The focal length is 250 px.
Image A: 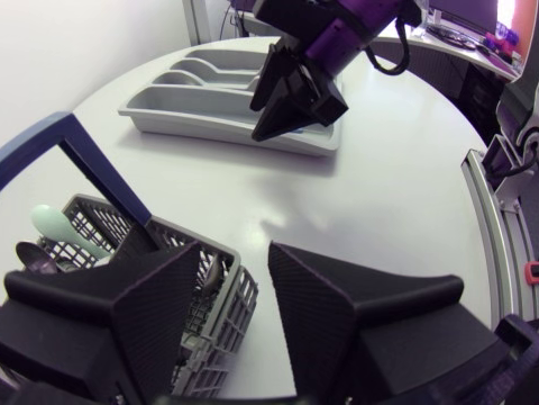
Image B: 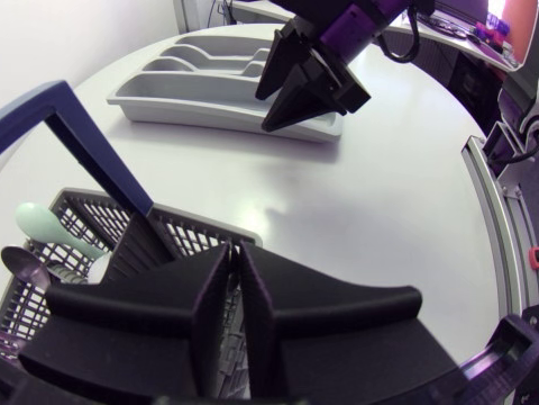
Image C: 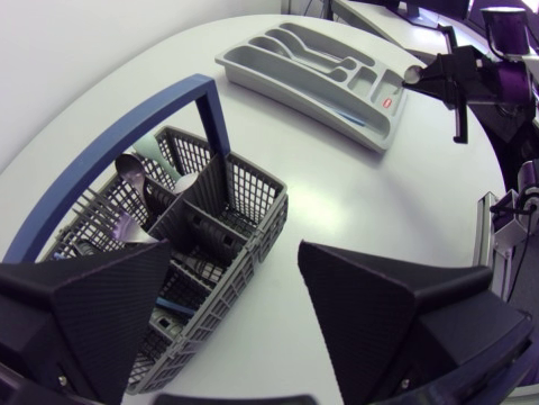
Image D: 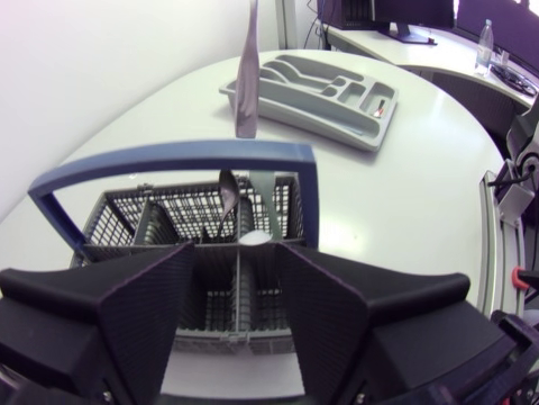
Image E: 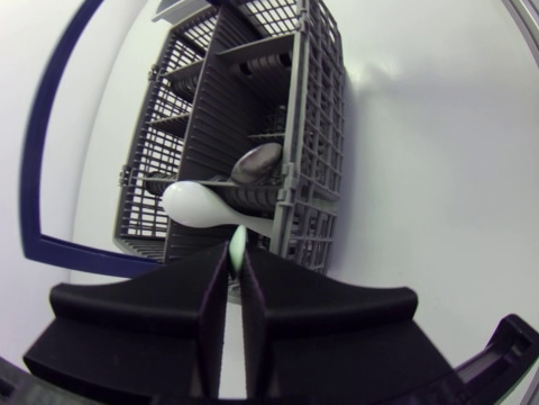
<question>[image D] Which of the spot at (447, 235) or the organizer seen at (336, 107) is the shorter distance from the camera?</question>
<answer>The spot at (447, 235)</answer>
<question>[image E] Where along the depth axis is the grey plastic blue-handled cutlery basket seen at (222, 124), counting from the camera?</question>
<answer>0.180 m</answer>
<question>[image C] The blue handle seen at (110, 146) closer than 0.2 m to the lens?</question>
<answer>Yes</answer>
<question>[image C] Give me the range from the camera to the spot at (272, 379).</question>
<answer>0.239 m</answer>
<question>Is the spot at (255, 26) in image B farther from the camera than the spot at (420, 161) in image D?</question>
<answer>Yes</answer>
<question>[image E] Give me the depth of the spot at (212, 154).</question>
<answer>0.175 m</answer>
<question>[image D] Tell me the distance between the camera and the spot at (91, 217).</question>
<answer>0.221 m</answer>
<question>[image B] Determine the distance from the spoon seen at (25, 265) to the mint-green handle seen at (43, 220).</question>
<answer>0.034 m</answer>
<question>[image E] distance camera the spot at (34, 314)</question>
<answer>0.395 m</answer>
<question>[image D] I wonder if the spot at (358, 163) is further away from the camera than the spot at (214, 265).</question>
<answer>Yes</answer>
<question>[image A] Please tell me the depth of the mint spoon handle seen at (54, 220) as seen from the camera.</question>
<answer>0.139 m</answer>
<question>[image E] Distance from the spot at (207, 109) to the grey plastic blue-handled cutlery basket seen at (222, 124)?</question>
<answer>0.017 m</answer>
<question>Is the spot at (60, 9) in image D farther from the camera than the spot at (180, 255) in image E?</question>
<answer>Yes</answer>
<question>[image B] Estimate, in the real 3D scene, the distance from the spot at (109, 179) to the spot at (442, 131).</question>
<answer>0.481 m</answer>
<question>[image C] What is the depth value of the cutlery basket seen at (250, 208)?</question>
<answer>0.293 m</answer>
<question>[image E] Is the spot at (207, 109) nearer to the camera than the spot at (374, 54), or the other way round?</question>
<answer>The spot at (207, 109)</answer>
